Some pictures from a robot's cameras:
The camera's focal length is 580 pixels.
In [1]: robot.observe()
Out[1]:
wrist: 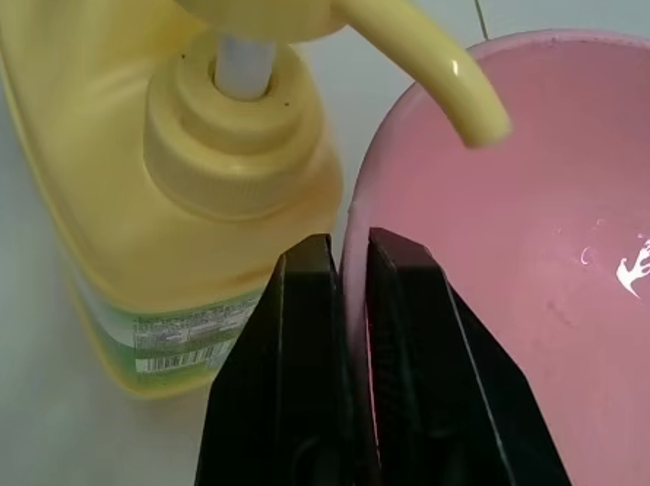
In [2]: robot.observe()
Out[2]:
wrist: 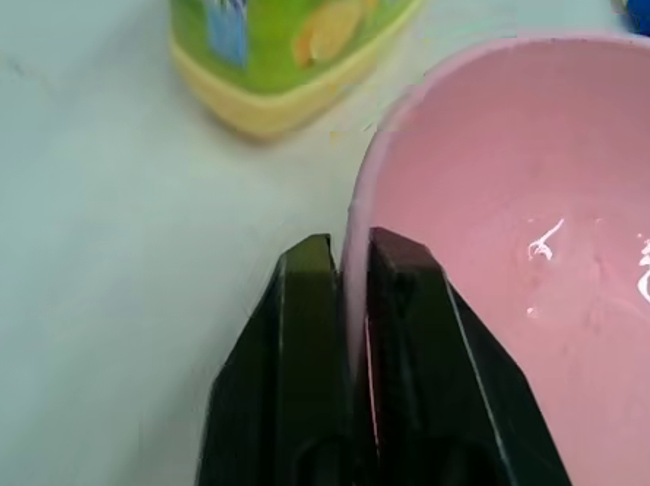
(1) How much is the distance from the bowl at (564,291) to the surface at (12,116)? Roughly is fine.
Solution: 192 millimetres
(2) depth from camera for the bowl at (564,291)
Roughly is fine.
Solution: 148 millimetres
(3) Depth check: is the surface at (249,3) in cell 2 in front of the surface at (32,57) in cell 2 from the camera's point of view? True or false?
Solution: true
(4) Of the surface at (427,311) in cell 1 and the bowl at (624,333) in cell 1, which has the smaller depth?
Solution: the surface at (427,311) in cell 1
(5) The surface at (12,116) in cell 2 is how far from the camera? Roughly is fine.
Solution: 204 millimetres
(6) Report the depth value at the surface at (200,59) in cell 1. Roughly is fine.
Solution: 107 millimetres
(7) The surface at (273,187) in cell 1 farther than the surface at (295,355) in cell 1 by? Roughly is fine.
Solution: 50 millimetres
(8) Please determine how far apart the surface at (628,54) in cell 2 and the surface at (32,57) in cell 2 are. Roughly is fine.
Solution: 204 millimetres
